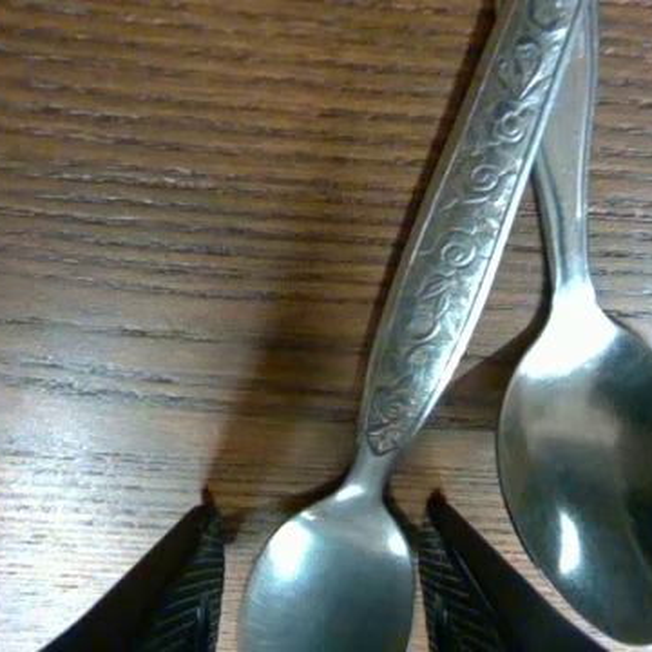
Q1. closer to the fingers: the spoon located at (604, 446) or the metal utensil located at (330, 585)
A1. the metal utensil

